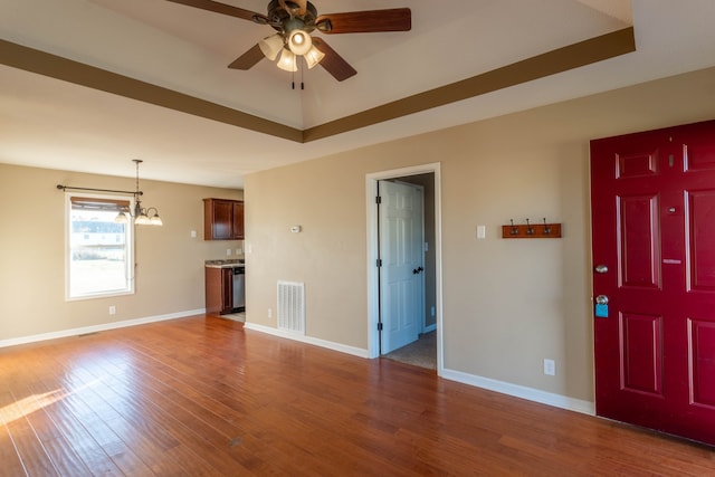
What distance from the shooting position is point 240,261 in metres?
7.14

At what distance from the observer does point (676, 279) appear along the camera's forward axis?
7.55 feet

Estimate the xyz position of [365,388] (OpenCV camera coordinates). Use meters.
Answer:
(0.08, 1.38, 3.20)

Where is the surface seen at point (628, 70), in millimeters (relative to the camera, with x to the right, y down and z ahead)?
(1756, -1086, 2252)

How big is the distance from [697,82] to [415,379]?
312 cm

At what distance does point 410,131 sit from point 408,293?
212 cm

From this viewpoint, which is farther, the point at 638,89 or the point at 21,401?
the point at 21,401

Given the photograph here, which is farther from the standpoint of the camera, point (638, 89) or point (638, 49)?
point (638, 89)

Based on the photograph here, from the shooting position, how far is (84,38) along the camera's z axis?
2264 mm

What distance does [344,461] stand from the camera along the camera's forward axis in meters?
2.15

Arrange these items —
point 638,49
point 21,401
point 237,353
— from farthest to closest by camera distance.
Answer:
point 237,353, point 21,401, point 638,49

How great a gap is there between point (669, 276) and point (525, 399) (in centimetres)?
141

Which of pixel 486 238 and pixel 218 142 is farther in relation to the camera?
pixel 218 142

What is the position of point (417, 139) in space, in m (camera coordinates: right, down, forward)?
(0.62, -1.02, 3.58)

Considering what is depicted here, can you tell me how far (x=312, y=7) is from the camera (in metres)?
1.80

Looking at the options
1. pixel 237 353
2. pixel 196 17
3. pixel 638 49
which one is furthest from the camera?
pixel 237 353

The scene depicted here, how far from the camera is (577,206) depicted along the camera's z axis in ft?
8.80

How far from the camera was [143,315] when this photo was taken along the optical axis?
600cm

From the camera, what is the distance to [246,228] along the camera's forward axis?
18.4ft

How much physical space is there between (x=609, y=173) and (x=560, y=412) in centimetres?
183

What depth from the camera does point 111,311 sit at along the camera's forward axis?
18.5 feet

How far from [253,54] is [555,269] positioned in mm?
2695

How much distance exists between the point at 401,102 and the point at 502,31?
0.92 meters
